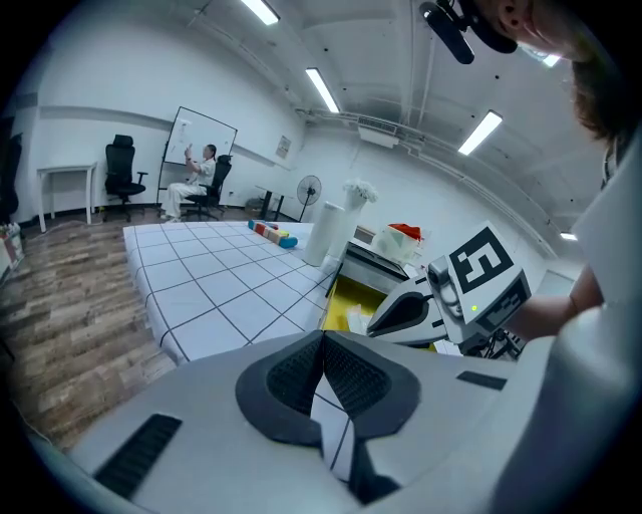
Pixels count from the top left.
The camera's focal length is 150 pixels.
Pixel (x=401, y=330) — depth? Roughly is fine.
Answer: 162 millimetres.
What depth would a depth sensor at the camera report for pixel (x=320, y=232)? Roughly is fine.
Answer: 390 millimetres.
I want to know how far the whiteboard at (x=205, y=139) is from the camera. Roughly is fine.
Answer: 1836 millimetres.
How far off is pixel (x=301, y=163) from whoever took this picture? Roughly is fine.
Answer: 4195 millimetres.
